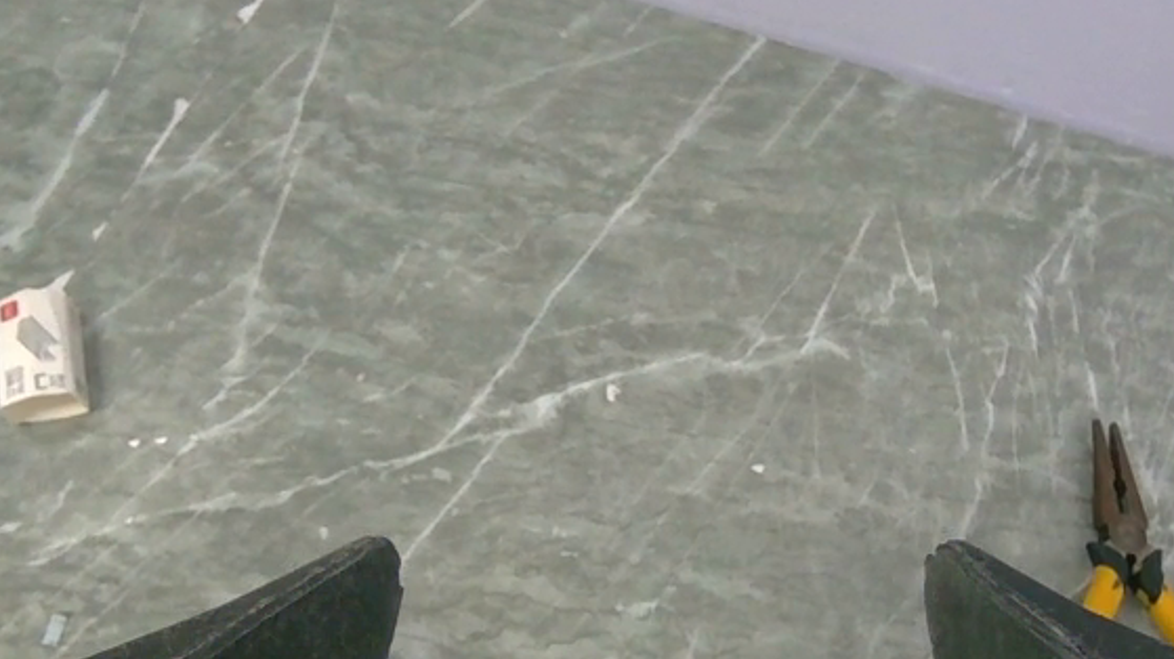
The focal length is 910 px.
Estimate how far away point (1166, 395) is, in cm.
46.6
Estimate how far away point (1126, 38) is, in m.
0.485
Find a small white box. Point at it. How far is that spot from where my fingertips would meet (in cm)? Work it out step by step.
Where the fingertips would meet: at (661, 559), depth ≈ 14.9 cm
Small white box: at (40, 355), depth ≈ 38.2 cm
Ahead = object depth − fingertip depth = 38.2 − 14.9 = 23.3 cm
Right of the fingertips ≈ -27.2 cm
Down from the fingertips ≈ -5.6 cm
Straight-line distance = √(ahead² + right² + down²) = √(23.3² + (-27.2)² + (-5.6)²) = 36.3 cm
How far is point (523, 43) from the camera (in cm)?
51.4
